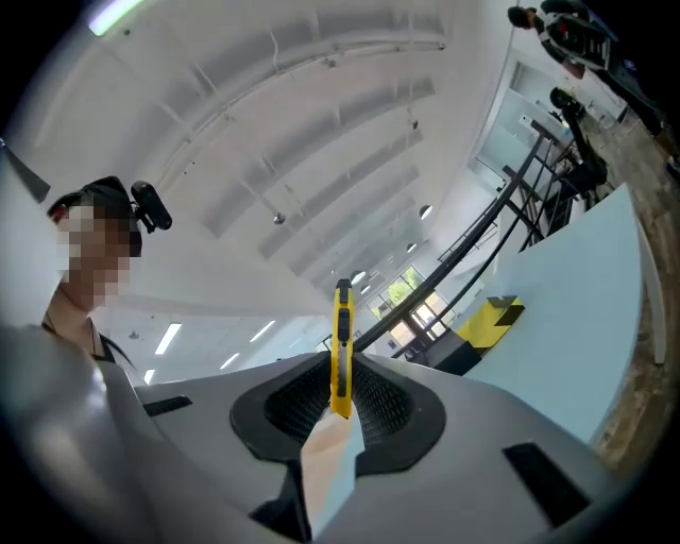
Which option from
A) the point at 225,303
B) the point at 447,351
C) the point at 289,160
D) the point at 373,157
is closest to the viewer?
the point at 447,351

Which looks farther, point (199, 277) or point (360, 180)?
point (360, 180)

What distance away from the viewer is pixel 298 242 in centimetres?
402.9

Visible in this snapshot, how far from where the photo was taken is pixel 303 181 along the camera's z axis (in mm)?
2757

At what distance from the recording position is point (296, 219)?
3427mm

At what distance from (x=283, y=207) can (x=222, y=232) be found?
1.225m

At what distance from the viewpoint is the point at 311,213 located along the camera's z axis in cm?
354.6

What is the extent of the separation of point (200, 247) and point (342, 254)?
14.318ft

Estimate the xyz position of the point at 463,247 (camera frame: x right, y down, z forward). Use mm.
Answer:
(841, -188, 940)

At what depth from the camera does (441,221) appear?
18.958ft

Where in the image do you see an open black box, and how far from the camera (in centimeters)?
(452, 359), 37.0 centimeters

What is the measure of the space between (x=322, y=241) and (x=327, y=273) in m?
1.814

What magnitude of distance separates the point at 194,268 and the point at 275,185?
1.710 metres

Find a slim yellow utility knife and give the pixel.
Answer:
[341, 345]

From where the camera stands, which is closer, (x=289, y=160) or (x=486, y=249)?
(x=289, y=160)

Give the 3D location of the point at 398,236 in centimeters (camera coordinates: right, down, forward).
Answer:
(265.4, -173.5, 700.5)

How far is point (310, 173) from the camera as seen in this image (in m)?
2.728

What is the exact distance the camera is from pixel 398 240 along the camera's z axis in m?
7.098

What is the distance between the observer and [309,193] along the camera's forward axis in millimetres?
3099
